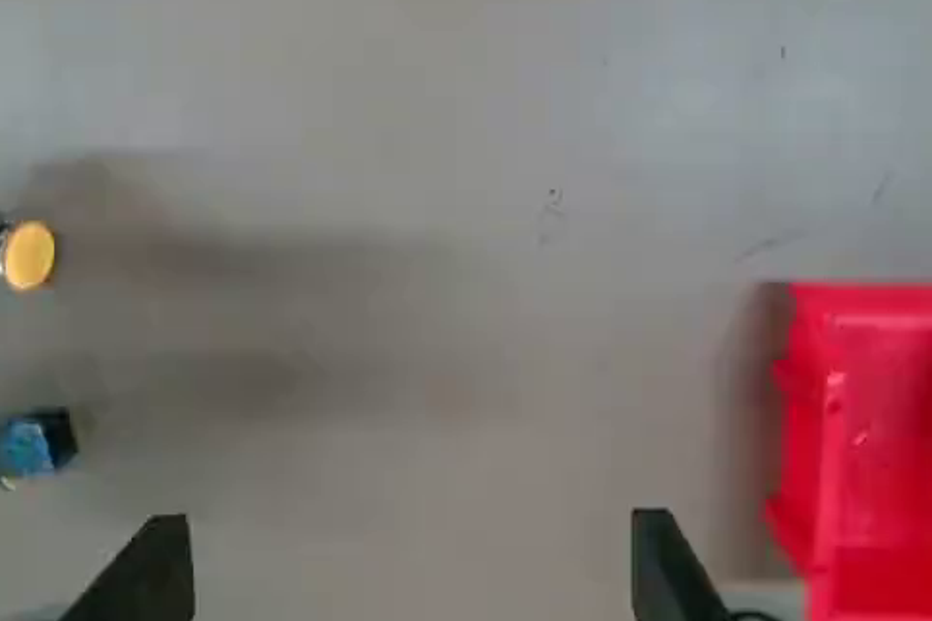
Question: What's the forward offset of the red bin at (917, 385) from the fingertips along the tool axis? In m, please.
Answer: Around 0.284m

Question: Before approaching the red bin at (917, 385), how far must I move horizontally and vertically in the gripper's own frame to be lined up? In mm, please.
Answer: Right by 281mm / down by 57mm

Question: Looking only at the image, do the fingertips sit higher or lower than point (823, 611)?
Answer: Higher

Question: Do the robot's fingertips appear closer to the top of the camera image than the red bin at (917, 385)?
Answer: No

